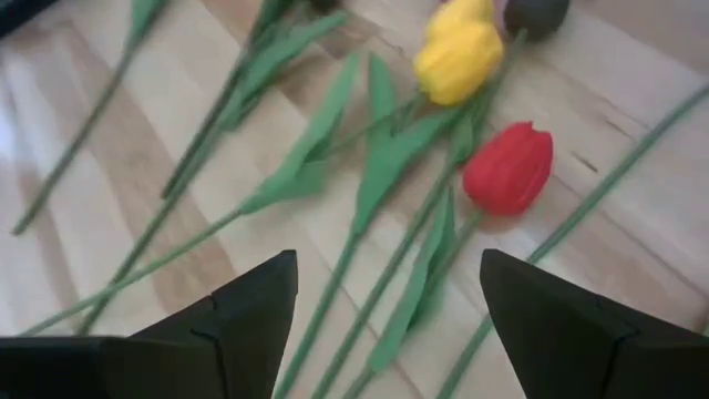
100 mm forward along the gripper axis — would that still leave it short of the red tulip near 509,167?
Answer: No
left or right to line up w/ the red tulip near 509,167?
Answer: Right
